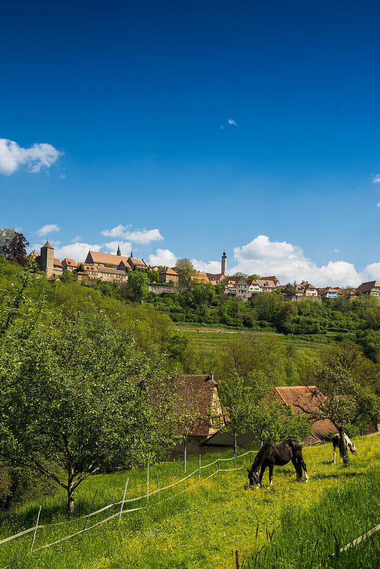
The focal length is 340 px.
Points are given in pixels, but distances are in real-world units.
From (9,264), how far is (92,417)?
6789 cm

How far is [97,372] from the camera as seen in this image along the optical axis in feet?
39.4

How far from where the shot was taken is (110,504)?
33.6 feet

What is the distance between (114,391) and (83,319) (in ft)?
28.6

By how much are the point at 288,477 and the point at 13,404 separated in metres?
11.6

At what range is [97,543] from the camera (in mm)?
8852

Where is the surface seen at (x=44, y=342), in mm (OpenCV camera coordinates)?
(-4947, 1959, 11602)

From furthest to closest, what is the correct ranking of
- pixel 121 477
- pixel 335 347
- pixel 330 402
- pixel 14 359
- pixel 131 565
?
pixel 335 347 > pixel 121 477 > pixel 330 402 > pixel 14 359 > pixel 131 565

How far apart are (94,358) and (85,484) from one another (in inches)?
441

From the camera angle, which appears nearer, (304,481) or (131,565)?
(131,565)

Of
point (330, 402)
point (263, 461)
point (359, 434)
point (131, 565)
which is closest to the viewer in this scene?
point (131, 565)

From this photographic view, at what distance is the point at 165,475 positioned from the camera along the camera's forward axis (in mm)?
19766

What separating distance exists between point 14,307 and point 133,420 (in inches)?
241

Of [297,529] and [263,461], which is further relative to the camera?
[263,461]

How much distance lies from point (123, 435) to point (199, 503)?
132 inches

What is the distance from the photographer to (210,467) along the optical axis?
1989 cm

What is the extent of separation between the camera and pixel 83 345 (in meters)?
13.1

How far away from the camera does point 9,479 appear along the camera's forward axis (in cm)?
1658

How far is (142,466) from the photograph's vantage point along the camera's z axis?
12.9 meters

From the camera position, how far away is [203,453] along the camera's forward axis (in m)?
31.4

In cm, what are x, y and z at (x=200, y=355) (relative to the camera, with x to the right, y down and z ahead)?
(205, 1447, 6950)

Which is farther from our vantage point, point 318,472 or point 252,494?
point 318,472

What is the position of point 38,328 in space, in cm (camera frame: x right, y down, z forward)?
(-583, 170, 1316)
